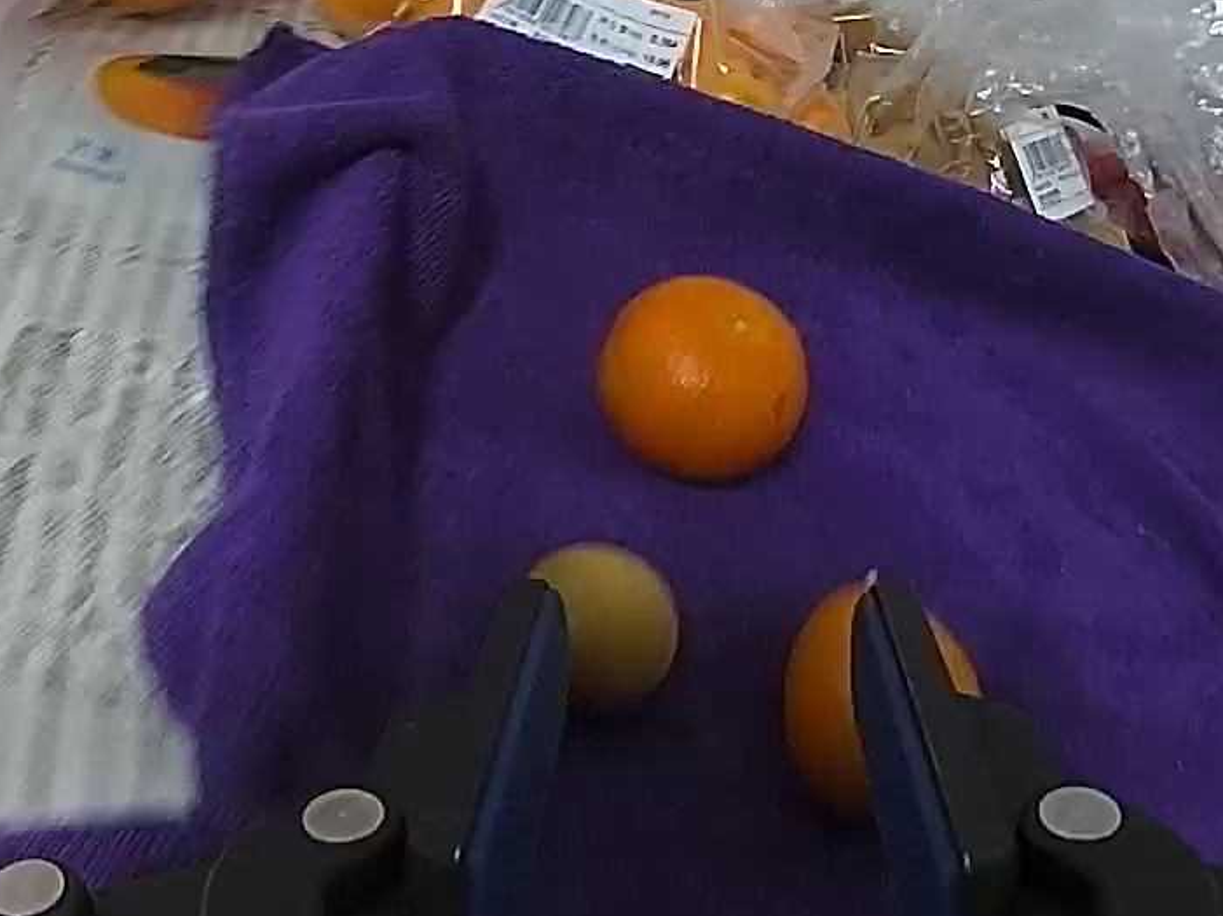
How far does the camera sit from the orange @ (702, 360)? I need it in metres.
0.195
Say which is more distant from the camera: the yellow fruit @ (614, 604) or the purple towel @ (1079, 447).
purple towel
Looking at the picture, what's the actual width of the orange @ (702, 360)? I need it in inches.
1.6
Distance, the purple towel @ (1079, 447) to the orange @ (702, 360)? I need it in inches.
5.1
